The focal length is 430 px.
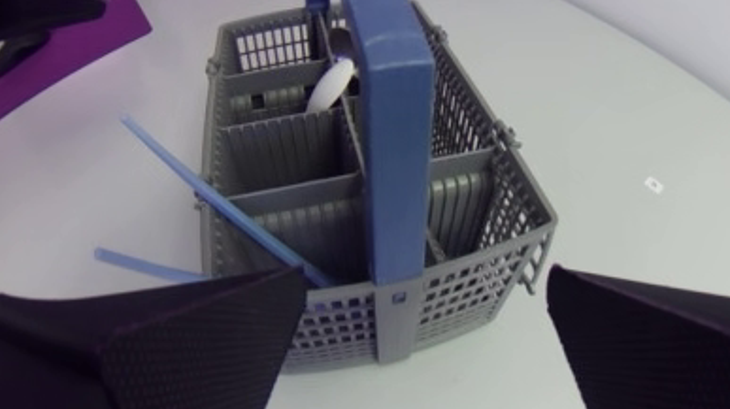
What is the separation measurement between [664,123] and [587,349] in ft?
1.417

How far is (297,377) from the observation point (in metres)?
0.249

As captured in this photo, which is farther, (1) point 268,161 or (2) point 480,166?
(1) point 268,161

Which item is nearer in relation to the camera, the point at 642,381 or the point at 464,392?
the point at 642,381

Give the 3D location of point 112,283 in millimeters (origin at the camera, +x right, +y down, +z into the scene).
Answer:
(-198, 64, 288)

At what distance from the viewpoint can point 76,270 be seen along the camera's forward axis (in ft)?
0.966

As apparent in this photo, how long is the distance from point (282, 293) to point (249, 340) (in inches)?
0.60

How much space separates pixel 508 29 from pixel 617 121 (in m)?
0.198

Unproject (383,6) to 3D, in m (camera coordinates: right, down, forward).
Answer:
(0.004, -0.050, 0.101)

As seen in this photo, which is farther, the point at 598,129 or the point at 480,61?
the point at 480,61

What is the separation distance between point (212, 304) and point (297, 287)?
0.033 metres

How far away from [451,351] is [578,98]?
308 millimetres

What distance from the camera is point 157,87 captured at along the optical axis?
0.435m

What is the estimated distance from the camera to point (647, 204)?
0.317m

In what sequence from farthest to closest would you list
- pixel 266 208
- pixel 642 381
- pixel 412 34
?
pixel 266 208 → pixel 412 34 → pixel 642 381

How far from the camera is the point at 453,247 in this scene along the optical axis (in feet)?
0.811

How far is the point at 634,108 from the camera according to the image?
1.299ft

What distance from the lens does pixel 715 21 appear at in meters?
0.385

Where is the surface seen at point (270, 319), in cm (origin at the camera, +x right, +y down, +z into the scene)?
(-2.0, 2.4, 8.6)

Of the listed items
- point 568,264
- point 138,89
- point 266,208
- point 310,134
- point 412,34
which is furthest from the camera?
point 138,89

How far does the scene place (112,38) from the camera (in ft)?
1.689

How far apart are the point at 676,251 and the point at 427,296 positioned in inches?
9.54

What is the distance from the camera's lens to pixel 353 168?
0.722ft
